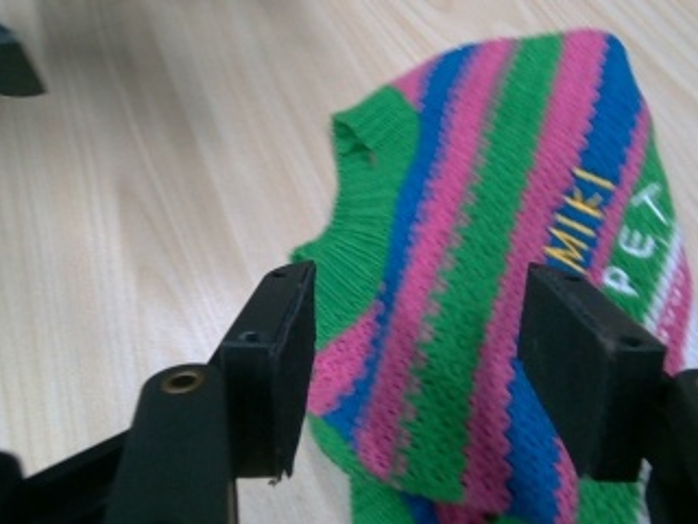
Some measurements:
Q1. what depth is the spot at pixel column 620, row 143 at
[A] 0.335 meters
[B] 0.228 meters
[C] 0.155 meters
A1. [C]

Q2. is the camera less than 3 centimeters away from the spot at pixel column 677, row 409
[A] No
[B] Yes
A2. [A]

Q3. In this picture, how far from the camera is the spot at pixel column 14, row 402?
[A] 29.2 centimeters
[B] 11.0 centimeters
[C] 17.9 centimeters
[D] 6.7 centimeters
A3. [C]

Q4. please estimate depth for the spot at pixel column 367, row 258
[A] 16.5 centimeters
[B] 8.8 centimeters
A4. [A]

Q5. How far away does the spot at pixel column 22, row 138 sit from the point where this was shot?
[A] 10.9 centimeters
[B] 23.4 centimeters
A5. [B]

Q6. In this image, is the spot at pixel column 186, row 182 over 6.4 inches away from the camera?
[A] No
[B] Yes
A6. [B]

